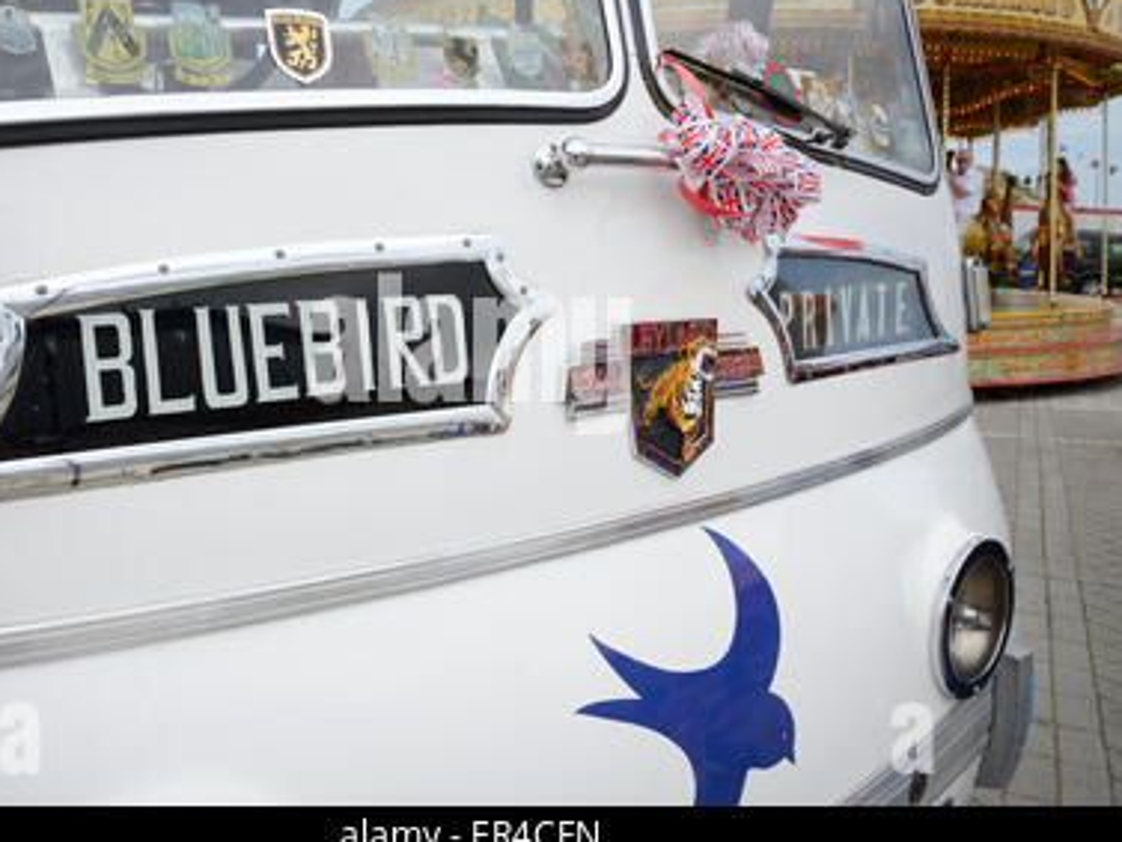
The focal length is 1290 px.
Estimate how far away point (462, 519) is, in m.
1.516
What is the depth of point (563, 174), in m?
1.582
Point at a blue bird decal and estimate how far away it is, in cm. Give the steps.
Pixel: (715, 694)
Opposite edges: (694, 804), (748, 557)
Span in the image = √((748 - 694)² + (804 - 557)²) = 253 px
True span ≈ 31.6 cm
Distance = focal length · true span / span in the image = 1290 · 31.6 / 253 = 161.1 cm
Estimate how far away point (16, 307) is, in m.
1.287
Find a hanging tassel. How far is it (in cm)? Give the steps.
Pixel: (736, 168)
Opposite edges: (662, 63), (793, 221)
Span in the image = √((793 - 662)² + (221 - 63)²) = 205 px
True span ≈ 26.6 cm
Distance = focal length · true span / span in the image = 1290 · 26.6 / 205 = 167.4 cm
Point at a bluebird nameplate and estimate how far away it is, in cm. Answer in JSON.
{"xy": [227, 364], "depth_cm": 138.4}
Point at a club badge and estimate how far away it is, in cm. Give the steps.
Pixel: (674, 391)
Opposite edges: (671, 474), (674, 322)
Span in the image = √((674 - 671)² + (474 - 322)²) = 152 px
True span ≈ 19.9 cm
Distance = focal length · true span / span in the image = 1290 · 19.9 / 152 = 168.9 cm
